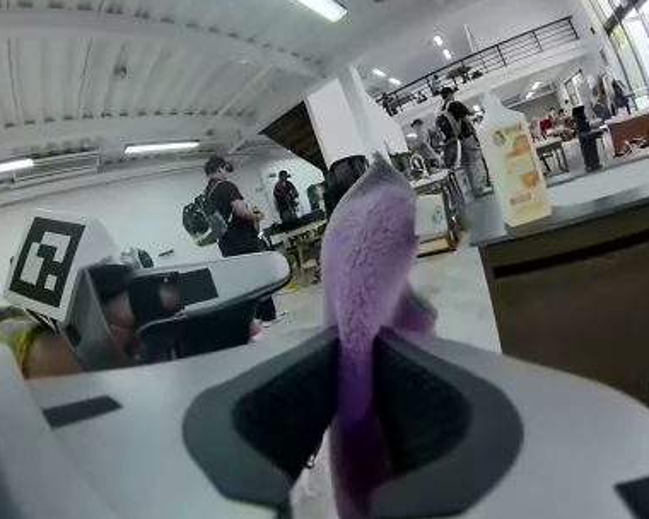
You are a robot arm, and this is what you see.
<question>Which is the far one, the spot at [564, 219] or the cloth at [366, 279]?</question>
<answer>The spot at [564, 219] lies farther out.</answer>
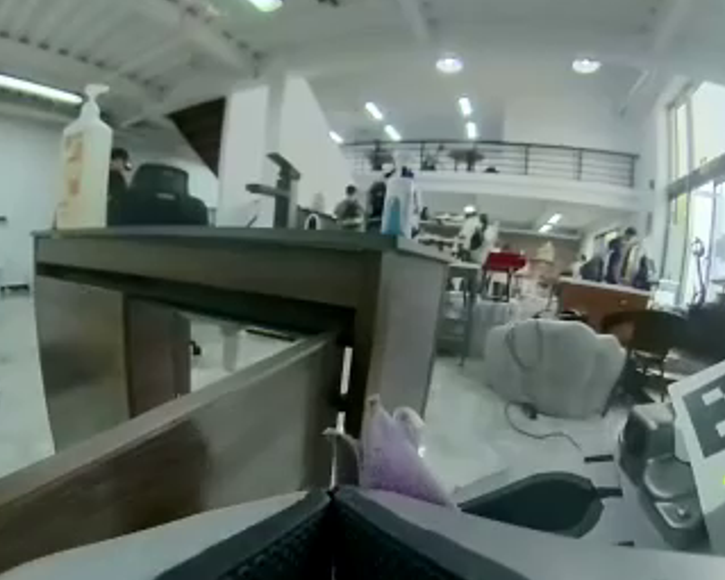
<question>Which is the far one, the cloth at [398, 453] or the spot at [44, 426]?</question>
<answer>The spot at [44, 426] lies farther out.</answer>
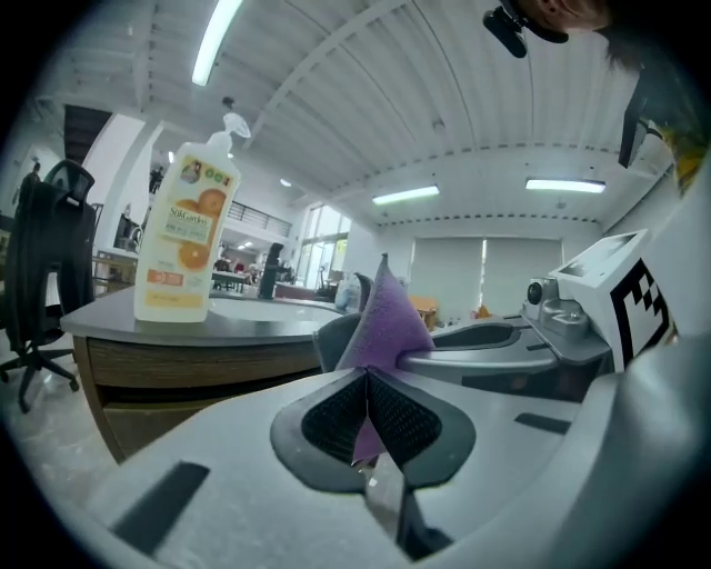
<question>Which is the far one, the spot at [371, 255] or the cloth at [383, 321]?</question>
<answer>The spot at [371, 255] lies farther out.</answer>
